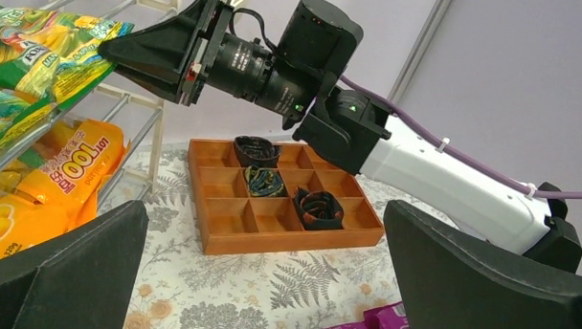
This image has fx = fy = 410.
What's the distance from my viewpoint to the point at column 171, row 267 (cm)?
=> 65.2 centimeters or so.
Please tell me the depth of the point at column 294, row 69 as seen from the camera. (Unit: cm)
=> The point at column 294, row 69 sits about 38.5 centimeters away.
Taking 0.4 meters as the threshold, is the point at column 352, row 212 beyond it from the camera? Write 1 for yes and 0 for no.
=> 1
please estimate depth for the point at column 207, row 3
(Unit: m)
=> The camera is 0.377 meters from the point at column 207, row 3.
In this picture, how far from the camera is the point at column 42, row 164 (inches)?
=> About 16.2 inches from the camera.
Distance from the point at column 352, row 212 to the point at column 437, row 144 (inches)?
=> roughly 17.8 inches
